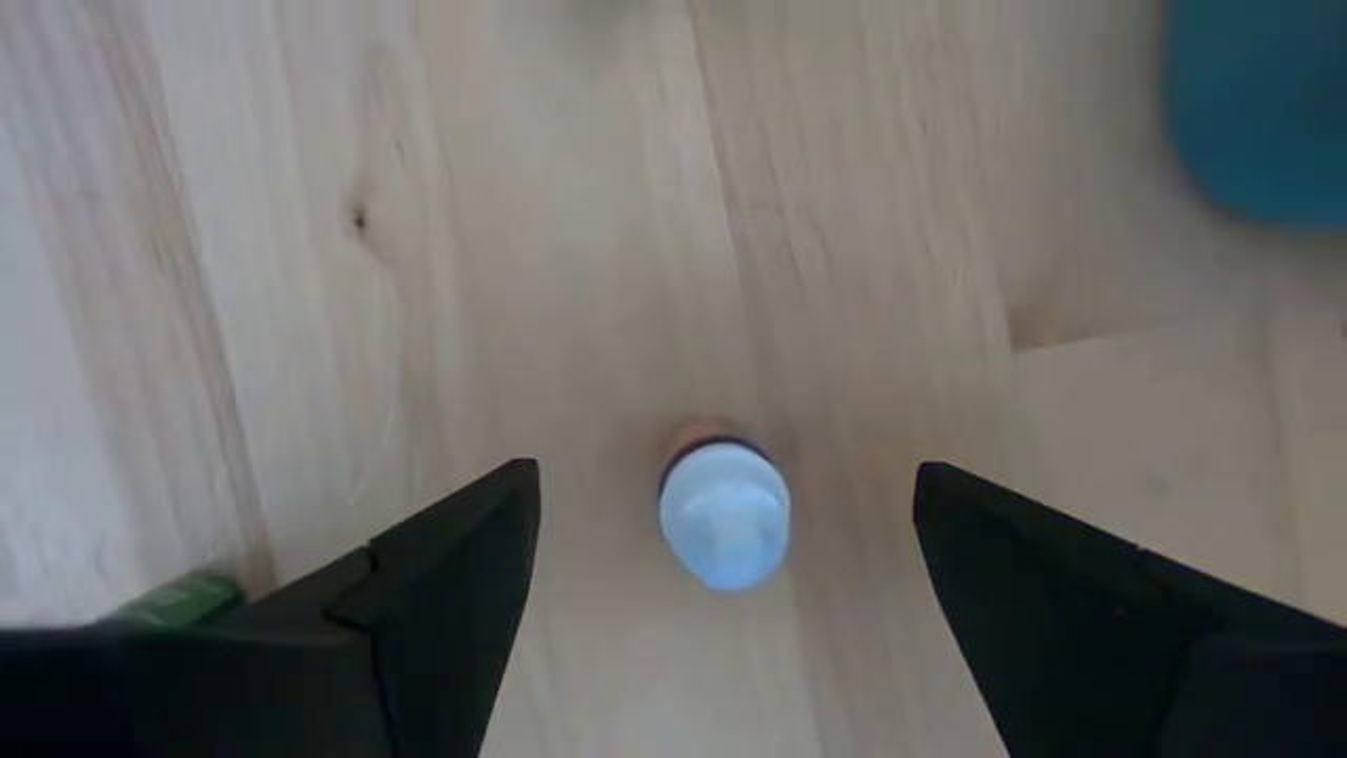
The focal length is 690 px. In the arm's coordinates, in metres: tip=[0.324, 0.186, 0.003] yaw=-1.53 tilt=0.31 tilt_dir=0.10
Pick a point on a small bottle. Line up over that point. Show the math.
Small bottle: at (722, 487)
Spot straight below the gripper: (737, 494)
Error right in the image ~ -0.004 m
Error up in the image ~ 0.005 m
Image right, in the arm's axes = (cos(yaw), sin(yaw)) = (cos(-1.53), sin(-1.53)) = (0.041, -0.999)
Image up, in the arm's axes = (-sin(yaw), cos(yaw)) = (0.999, 0.041)
Move = error right * image right + error up * image up = -0.004 * (0.041, -0.999) + 0.005 * (0.999, 0.041) = (0.005, 0.004) m
Target = tip + move = (0.324, 0.186) + (0.005, 0.004) = (0.329, 0.190) m
Distance to move = sqrt(0.005**2 + 0.004**2) = 0.006 m
Lined up to begin with (within 0.02 m)? 0.006 < 0.02, so yes
